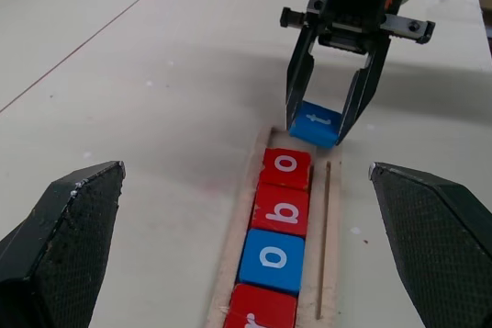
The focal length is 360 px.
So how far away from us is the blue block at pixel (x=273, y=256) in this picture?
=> Depth: 0.194m.
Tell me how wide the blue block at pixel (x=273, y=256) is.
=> I'd say 0.032m.
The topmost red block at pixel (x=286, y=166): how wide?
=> Somewhere near 0.030m.
